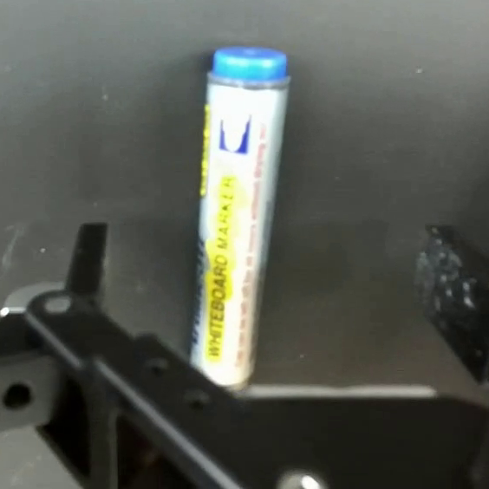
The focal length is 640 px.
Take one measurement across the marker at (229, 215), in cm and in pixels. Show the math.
True span ≈ 1.9 cm
Edge pixels: (201, 213), (270, 220)
Apparent span = √((270 − 201)² + (220 − 213)²) = 69 px
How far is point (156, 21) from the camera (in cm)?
16.0
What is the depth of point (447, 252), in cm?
14.8
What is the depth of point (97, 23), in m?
0.16
